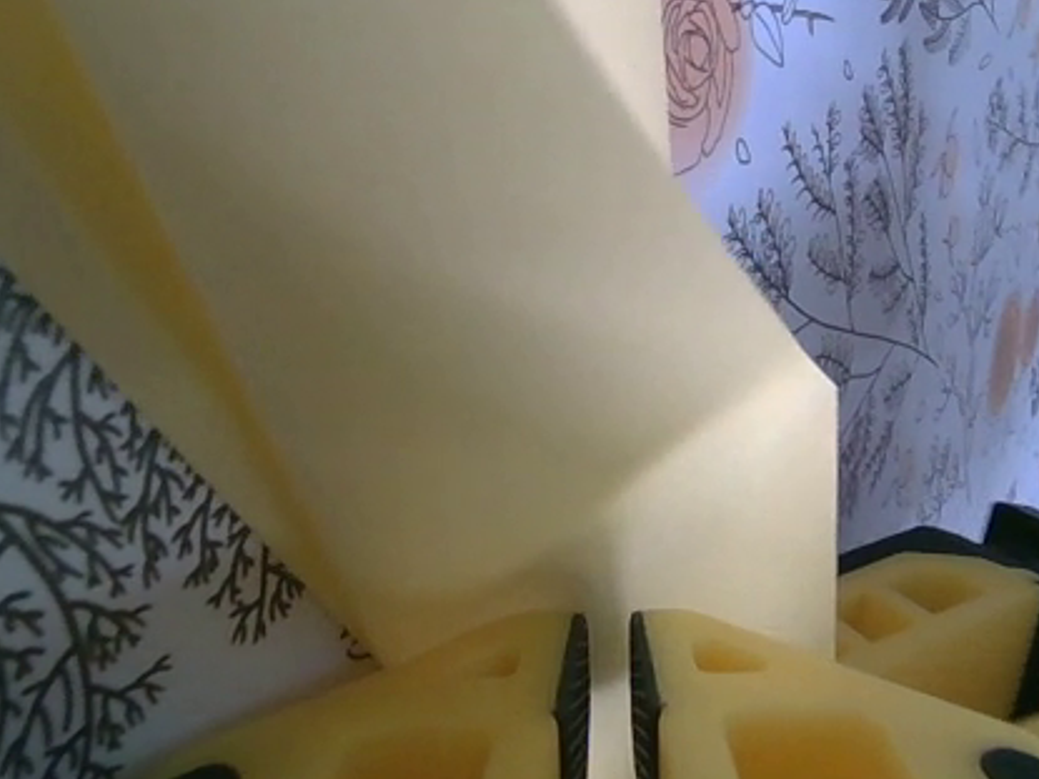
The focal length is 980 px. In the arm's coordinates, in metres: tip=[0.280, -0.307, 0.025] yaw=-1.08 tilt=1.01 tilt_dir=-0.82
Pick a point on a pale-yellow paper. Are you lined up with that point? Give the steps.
Pale-yellow paper: pixel (249, 3)
Spot straight below the gripper: (591, 645)
Offset right in the picture ~ -0.029 m
Offset up in the picture ~ 0.060 m
Picture right, in the arm's axes = (cos(yaw), sin(yaw)) = (cos(-1.08), sin(-1.08)) = (0.471, -0.882)
Picture up, in the arm's axes = (-sin(yaw), cos(yaw)) = (0.882, 0.471)
Move = offset right * picture right + offset up * picture up = -0.029 * (0.471, -0.882) + 0.060 * (0.882, 0.471) = (0.039, 0.054) m
Target = tip + move = (0.280, -0.307) + (0.039, 0.054) = (0.319, -0.253) m
Distance to move = sqrt(0.039**2 + 0.054**2) = 0.067 m
Lined up (within 0.02 m)? 0.067 >= 0.02, so no
